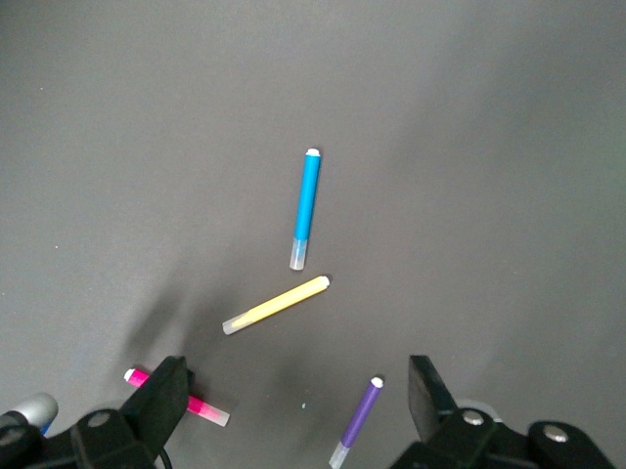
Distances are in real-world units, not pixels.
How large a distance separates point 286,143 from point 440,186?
179mm

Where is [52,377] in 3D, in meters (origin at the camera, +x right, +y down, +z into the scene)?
(-0.314, 0.169, 0.447)

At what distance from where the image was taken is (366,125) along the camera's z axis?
16.11 inches

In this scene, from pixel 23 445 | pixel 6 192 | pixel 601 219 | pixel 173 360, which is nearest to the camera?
pixel 23 445

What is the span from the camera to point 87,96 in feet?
1.28

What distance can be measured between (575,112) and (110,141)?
1.673ft

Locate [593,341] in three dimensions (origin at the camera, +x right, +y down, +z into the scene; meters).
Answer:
(0.348, 0.133, 0.470)

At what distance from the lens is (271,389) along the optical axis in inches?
18.20

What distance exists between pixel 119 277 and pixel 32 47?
25.1cm

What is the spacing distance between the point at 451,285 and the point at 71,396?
18.68 inches

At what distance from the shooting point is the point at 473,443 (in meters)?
0.09

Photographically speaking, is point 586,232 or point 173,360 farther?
point 586,232

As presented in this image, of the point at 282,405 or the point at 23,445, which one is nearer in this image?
the point at 23,445

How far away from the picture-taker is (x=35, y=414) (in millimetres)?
362

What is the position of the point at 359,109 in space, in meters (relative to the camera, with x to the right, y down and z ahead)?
(0.047, -0.136, 0.406)

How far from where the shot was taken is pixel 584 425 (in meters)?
0.49

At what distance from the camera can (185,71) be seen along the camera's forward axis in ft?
1.28

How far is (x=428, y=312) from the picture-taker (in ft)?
1.49

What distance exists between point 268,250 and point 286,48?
21.6 centimetres

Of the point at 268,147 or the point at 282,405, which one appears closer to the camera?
the point at 268,147

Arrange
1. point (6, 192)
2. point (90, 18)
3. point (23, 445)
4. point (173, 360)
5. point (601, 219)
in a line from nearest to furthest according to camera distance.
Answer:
point (23, 445)
point (173, 360)
point (90, 18)
point (6, 192)
point (601, 219)

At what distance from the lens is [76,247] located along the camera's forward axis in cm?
41.9

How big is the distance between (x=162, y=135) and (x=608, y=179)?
504 millimetres
